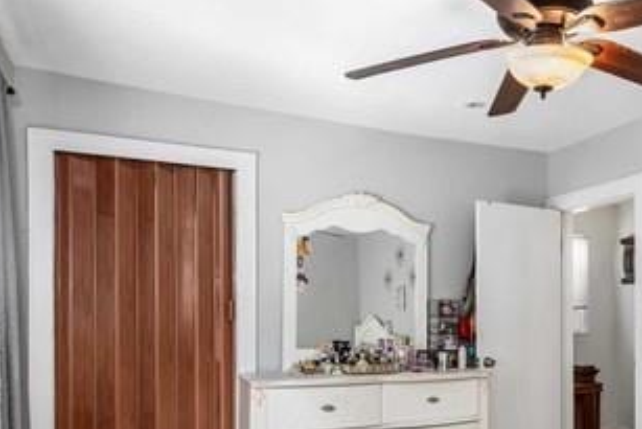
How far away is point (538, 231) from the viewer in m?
3.98

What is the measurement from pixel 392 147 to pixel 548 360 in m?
1.79

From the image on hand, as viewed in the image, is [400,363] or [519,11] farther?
[400,363]

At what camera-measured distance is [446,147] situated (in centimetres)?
416

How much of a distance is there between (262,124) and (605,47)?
2242 millimetres

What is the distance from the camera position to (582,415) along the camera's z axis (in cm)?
427

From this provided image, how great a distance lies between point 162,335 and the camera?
3.54 meters

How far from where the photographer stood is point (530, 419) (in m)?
3.72

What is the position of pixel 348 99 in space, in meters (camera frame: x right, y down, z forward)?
(0.18, -0.62, 3.53)

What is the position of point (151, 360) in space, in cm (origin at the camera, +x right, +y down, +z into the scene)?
(-90, 82, 350)

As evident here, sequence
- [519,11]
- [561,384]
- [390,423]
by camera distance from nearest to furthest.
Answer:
[519,11], [390,423], [561,384]

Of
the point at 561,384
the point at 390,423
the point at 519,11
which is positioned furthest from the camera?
the point at 561,384

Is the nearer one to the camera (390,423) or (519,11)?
(519,11)

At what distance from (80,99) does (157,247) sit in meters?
0.83

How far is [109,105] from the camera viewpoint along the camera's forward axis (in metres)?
3.60

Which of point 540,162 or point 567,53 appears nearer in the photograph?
point 567,53

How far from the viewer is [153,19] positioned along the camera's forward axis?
281 cm

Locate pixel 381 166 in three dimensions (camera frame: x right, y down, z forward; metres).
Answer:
(0.41, -0.30, 3.99)

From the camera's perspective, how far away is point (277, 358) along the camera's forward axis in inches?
142

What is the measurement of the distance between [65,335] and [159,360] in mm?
464

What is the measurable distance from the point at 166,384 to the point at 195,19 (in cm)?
190

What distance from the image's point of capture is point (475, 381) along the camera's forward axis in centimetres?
344

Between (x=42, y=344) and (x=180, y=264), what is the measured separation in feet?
2.52
